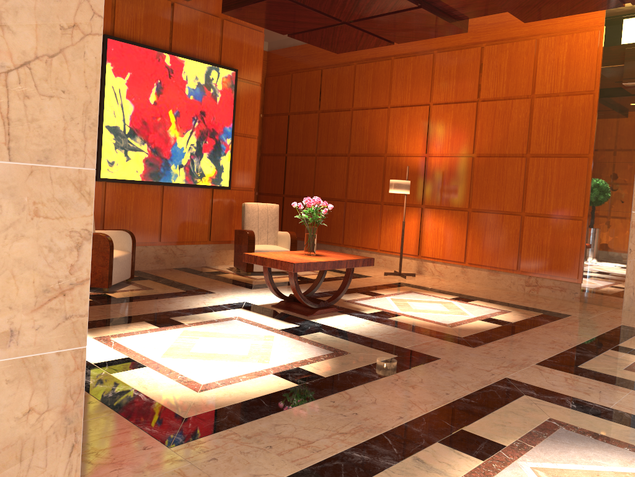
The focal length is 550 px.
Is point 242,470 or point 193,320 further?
point 193,320

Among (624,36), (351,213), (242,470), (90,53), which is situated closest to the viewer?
(90,53)

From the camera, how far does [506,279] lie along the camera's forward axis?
7.73 metres

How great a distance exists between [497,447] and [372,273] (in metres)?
5.73

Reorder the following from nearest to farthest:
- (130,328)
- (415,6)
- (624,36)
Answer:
(130,328) < (415,6) < (624,36)

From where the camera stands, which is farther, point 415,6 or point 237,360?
point 415,6

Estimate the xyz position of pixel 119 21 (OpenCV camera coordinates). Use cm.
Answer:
(-241, -237, 669)

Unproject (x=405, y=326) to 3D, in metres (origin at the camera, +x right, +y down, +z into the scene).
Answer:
(0.81, 1.01, 5.05)

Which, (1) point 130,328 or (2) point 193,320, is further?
(2) point 193,320

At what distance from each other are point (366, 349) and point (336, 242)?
5.68 meters

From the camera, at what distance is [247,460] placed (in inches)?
93.0

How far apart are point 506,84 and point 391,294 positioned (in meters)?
3.48

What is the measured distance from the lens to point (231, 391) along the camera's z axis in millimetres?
3146

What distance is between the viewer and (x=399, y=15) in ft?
21.0

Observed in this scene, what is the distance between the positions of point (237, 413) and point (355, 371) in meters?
1.06

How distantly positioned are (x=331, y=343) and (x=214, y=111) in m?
4.50

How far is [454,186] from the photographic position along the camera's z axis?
826cm

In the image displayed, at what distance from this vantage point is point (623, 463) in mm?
2582

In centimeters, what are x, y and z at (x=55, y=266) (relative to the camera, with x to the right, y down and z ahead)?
(-84, 16, 176)

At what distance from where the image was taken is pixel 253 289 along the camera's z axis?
640cm

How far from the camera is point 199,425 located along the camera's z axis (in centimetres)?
268

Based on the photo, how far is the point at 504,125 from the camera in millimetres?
7738

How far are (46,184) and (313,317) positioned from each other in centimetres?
370
